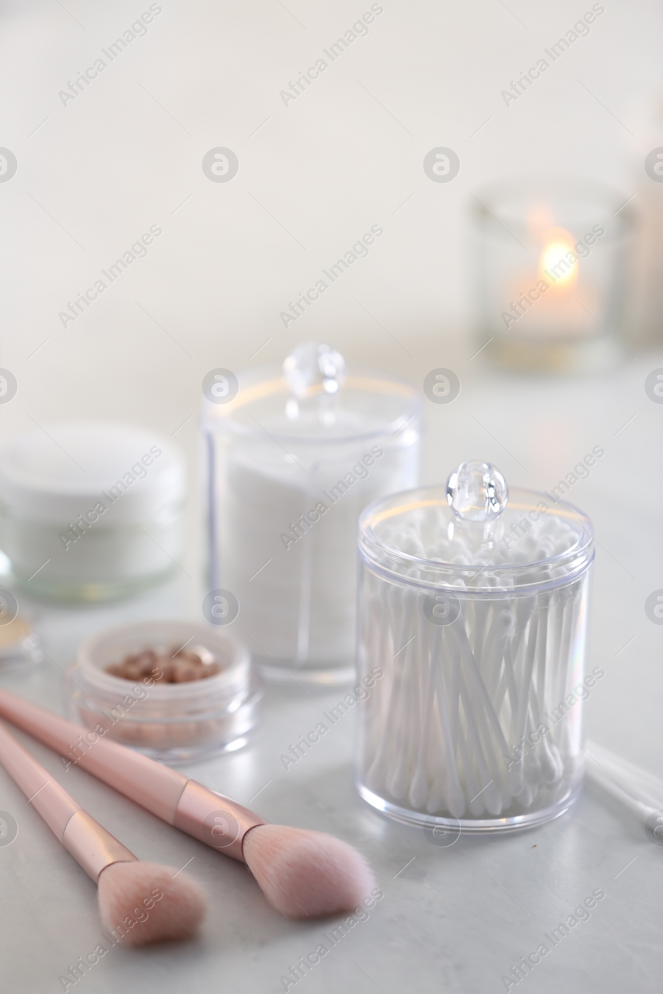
the blurred glass jar at pixel 301,500 depth value: 60.1 cm
farther target (the spot at pixel 338,523, the brush bristle at pixel 306,871): the spot at pixel 338,523
camera proximity the spot at pixel 424,587 vs the spot at pixel 329,706: the spot at pixel 424,587
viewer distance to the container lid at pixel 477,534: 52.8 cm
